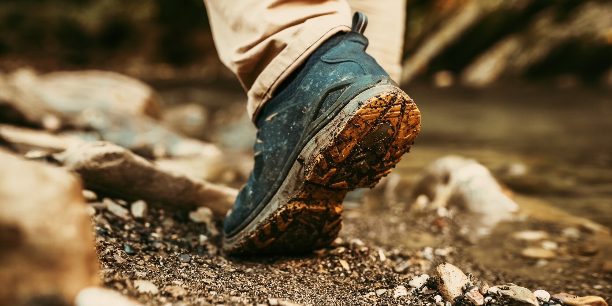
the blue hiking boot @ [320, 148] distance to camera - 47.9 centimetres
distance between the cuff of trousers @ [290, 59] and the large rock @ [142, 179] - 27.3 centimetres
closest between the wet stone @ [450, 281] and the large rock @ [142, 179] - The wet stone
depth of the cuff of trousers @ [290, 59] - 52.4 centimetres
